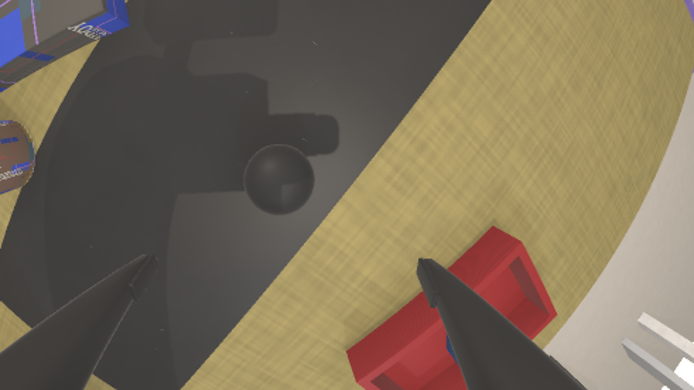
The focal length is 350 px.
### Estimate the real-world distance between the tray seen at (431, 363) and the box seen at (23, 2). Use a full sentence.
The tray seen at (431, 363) and the box seen at (23, 2) are 424 mm apart.

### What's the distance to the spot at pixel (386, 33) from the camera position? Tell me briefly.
The depth of the spot at pixel (386, 33) is 219 mm.

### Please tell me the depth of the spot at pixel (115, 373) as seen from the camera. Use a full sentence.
The spot at pixel (115, 373) lies at roughly 235 mm from the camera.

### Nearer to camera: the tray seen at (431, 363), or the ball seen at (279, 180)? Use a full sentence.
Between the tray seen at (431, 363) and the ball seen at (279, 180), the lens is nearest to the ball.

